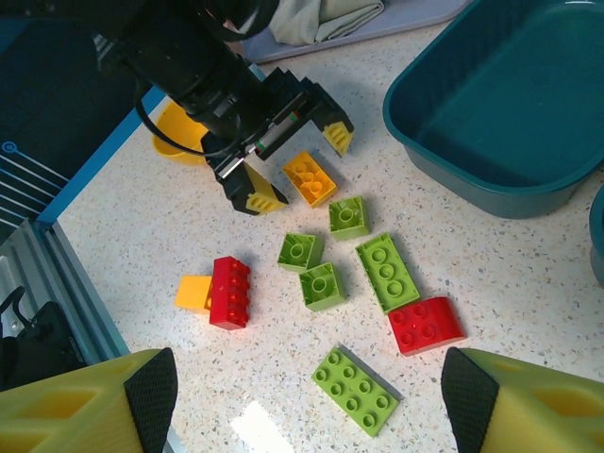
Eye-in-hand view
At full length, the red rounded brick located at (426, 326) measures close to 1.9 in.
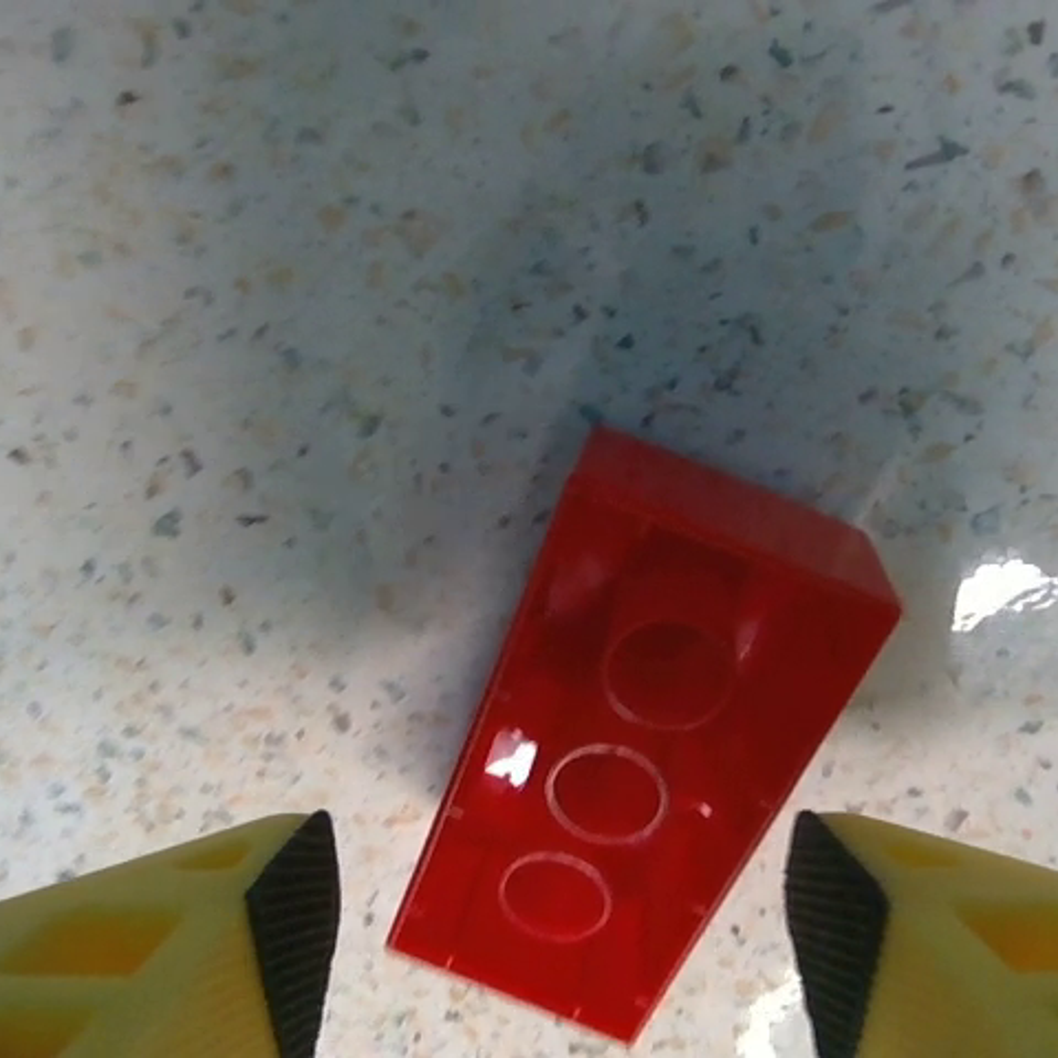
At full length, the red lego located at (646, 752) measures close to 2.6 in.
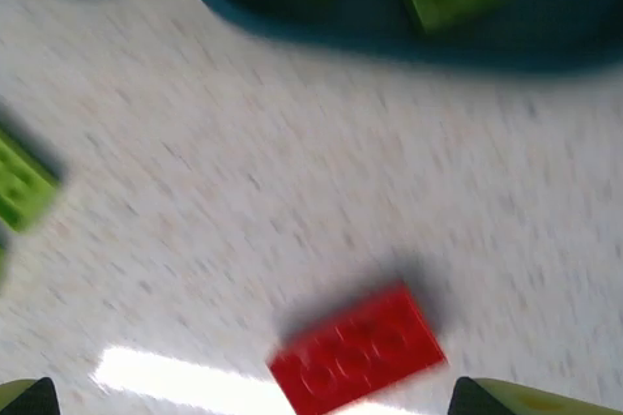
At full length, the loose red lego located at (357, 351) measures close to 2.5 in.
